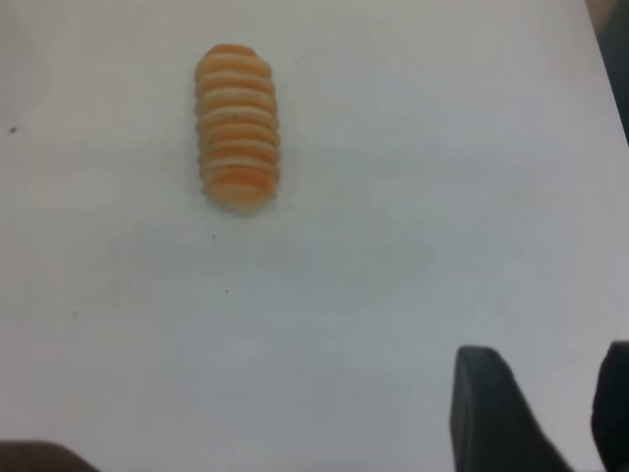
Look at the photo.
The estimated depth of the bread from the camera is 0.447 metres.
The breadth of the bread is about 0.063 metres.
